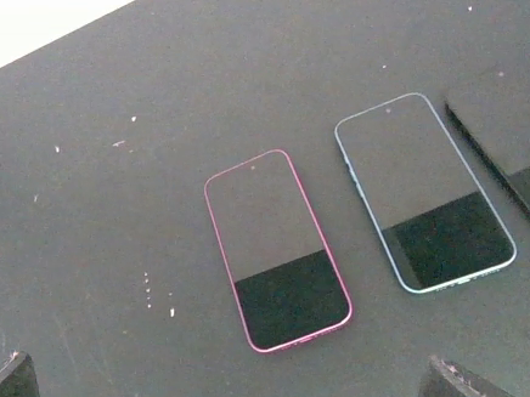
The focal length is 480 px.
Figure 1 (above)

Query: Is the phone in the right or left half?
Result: Right.
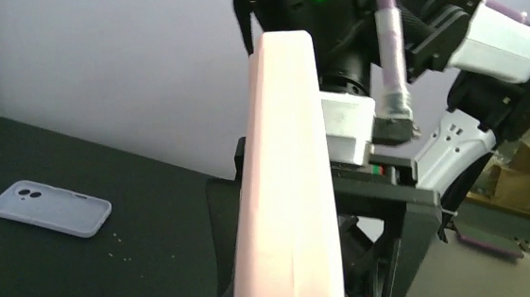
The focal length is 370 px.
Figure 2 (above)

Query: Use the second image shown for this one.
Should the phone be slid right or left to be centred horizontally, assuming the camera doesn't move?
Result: Right.
